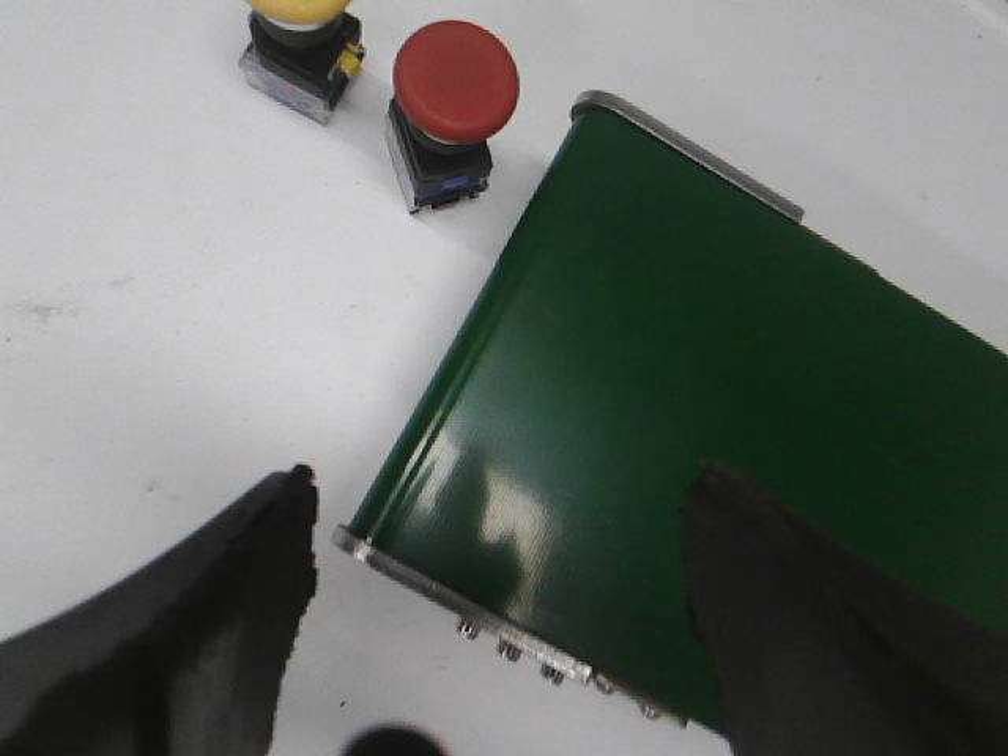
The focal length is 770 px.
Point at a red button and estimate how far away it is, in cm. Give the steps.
Position in the image: (457, 71)
Opposite edges: (394, 81), (517, 81)
Span in pixels = 517 - 394 = 123 px
Actual span ~ 3.7 cm
Depth = focal length * actual span / span in pixels = 770 * 3.7 / 123 = 23.2 cm
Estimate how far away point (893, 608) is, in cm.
7.8
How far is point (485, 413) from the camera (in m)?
0.225
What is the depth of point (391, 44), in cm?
31.2
